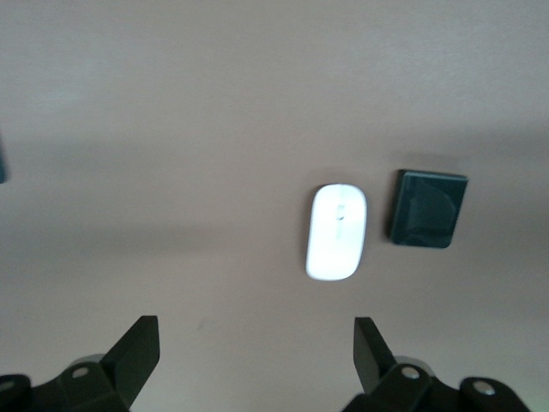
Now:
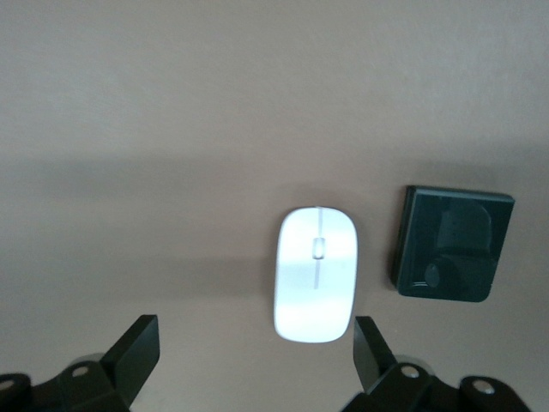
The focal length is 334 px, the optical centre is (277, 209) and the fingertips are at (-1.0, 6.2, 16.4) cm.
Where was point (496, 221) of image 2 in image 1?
[456, 194]
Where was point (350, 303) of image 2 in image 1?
[360, 250]
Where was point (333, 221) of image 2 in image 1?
[350, 193]
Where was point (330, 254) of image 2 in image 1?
[347, 216]
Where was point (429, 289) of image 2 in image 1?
[411, 241]
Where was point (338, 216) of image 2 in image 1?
[353, 190]
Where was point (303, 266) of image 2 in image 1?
[329, 225]
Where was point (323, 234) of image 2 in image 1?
[343, 203]
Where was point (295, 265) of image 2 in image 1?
[324, 224]
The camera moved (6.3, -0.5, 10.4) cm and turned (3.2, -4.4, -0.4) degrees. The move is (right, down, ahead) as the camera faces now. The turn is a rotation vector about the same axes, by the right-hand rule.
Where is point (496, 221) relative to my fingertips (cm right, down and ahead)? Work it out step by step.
Match in image 1: (456, 194)
Lens distortion: small
Without the rotation = (456, 194) rotated by (-3.2, 4.4, 0.4) degrees = (490, 214)
Parallax in y = 214 - 221 = -7 px, too small to triangulate
Depth by eye ~ 23.8 cm
Right of the camera ~ 15.8 cm
Down from the camera ~ 0.9 cm
From the fingertips = (right, down, depth) - fingertips = (15.8, 0.9, 23.8) - (-1.0, 6.2, 16.4) = (16.8, -5.3, 7.4) cm
If I closed now, would that point be between the fingertips? no
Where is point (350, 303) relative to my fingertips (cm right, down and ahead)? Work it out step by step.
Match in image 1: (360, 250)
Lens distortion: small
Without the rotation = (360, 250) rotated by (-3.2, 4.4, 0.4) degrees = (388, 271)
Parallax in x = 388 - 350 = 38 px
Pixels from centre = 388 - 277 = 111 px
Depth = (focal length * move right - pixels from centre * move ahead) / parallax = (334 * 6.3 - 111 * 10.4) / 38 = (2104.2 - 1154.4) / 38 = 949.8 / 38 = 25.0 cm
Right of the camera = (x - centre x) * depth / focal length = (350 - 277) * 25.0 / 334 = 5.5 cm
Down from the camera = (y - centre y) * depth / focal length = (303 - 209) * 25.0 / 334 = 7.0 cm
From the fingertips = (right, down, depth) - fingertips = (5.5, 7.0, 25.0) - (-1.0, 6.2, 16.4) = (6.5, 0.8, 8.6) cm
If I closed now, would that point be between the fingertips? no
